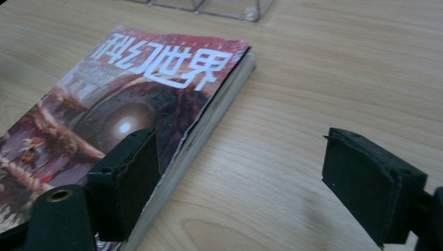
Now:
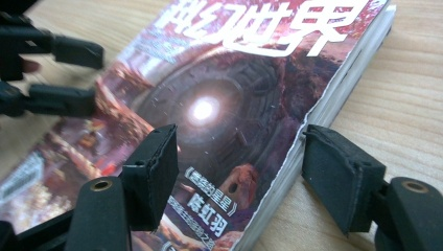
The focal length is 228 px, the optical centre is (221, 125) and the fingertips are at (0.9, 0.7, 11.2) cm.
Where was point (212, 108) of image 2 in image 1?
[131, 125]
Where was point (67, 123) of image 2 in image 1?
[7, 143]
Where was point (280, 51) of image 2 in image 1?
[181, 84]
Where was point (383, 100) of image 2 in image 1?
[245, 116]
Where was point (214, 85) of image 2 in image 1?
[134, 107]
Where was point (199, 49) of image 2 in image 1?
[125, 78]
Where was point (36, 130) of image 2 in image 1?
out of view
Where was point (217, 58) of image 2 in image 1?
[139, 86]
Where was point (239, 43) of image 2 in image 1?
[155, 75]
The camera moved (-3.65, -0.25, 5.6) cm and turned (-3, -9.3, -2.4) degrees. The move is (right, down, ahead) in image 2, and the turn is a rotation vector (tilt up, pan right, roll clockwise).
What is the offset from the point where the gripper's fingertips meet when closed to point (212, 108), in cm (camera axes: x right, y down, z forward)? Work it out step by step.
In image 1: (131, 125)
Lens distortion: small
Without the rotation = (131, 125) rotated by (3, 9.3, 2.4) degrees = (172, 110)
Shift in x = 172 − 212 = -40 px
Pixels from centre = 172 − 221 = -49 px
Depth = (focal length × move right − pixels from centre × move ahead) ÷ shift = (228 × (-3.65) − (-49) × 5.6) ÷ (-40) = (-832.2 − (-274.4)) ÷ (-40) = -557.8 ÷ (-40) = 13.9 cm
Right of the camera = (x − centre x) × depth ÷ focal length = (212 − 221) × 13.9 ÷ 228 = -0.5 cm
Down from the camera = (y − centre y) × depth ÷ focal length = (108 − 125) × 13.9 ÷ 228 = -1.0 cm
Offset = (right, down, depth) − fingertips = (-0.5, -1.0, 13.9) − (0.9, 0.7, 11.2) = (-1.4, -1.7, 2.7) cm
Between the fingers? no
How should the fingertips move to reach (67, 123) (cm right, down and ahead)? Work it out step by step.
In image 1: (7, 143)
Lens distortion: small
Without the rotation = (7, 143) rotated by (3, 9.3, 2.4) degrees = (68, 122)
Shift in x = 68 − 67 = 1 px, too small to triangulate
Depth ≈ 18.6 cm
Right of the camera ≈ -12.7 cm
Down from the camera ≈ -0.1 cm
Offset = (right, down, depth) − fingertips = (-12.7, -0.1, 18.6) − (0.9, 0.7, 11.2) = (-13.6, -0.8, 7.4) cm
Between the fingers? no
